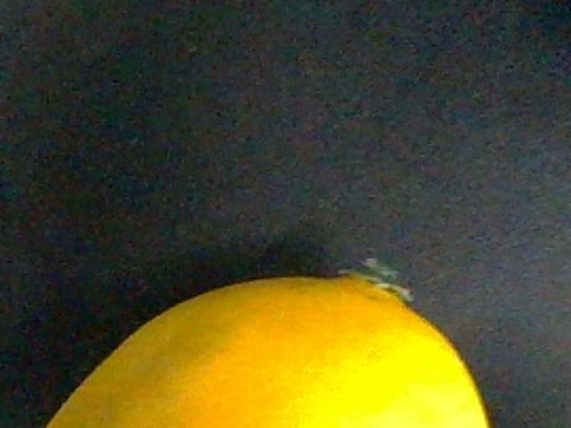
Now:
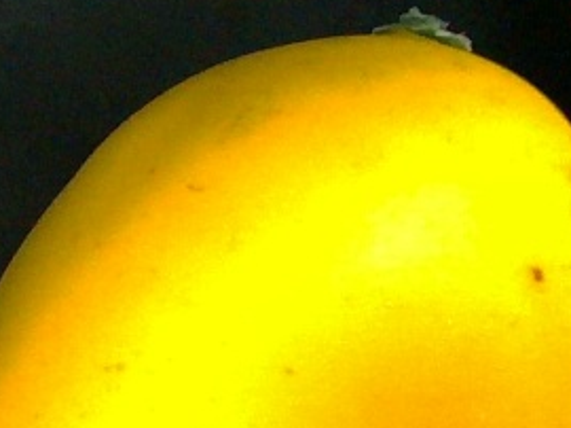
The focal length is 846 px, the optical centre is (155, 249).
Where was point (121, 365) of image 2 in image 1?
moved
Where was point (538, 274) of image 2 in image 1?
moved
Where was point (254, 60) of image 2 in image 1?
moved
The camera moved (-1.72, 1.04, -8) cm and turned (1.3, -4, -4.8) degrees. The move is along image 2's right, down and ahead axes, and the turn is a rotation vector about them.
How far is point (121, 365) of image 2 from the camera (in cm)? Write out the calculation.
In image 1: it moved, so can't triangulate
Depth by eye ≈ 6.2 cm
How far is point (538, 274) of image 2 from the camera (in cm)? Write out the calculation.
In image 1: it moved, so can't triangulate
Depth by eye ≈ 6.4 cm
